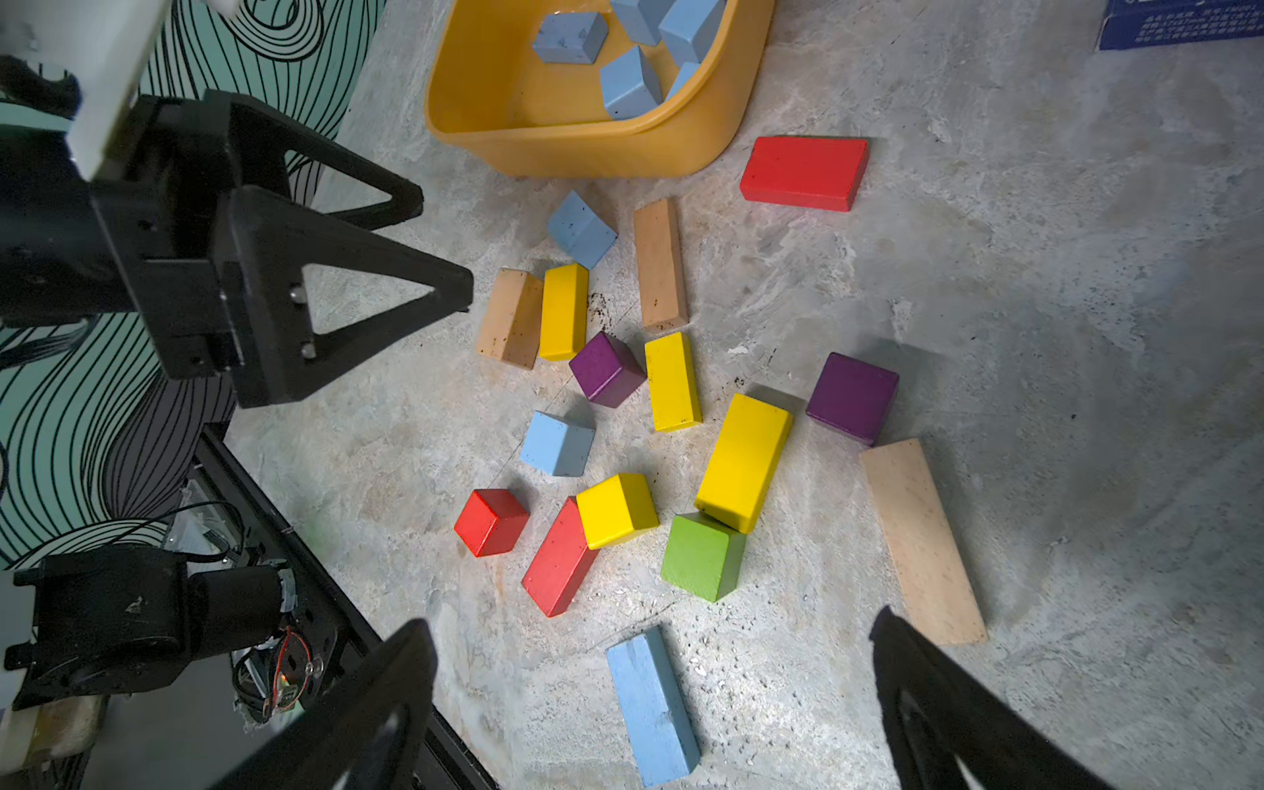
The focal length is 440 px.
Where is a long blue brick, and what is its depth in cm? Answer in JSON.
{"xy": [660, 733], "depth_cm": 22.1}
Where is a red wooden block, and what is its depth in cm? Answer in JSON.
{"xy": [800, 171], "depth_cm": 23.7}
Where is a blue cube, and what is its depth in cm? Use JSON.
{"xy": [581, 234], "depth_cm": 28.4}
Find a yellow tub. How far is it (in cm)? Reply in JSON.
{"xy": [520, 110], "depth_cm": 36.8}
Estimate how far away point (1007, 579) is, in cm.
18.2
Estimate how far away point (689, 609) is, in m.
0.24
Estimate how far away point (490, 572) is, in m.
0.30
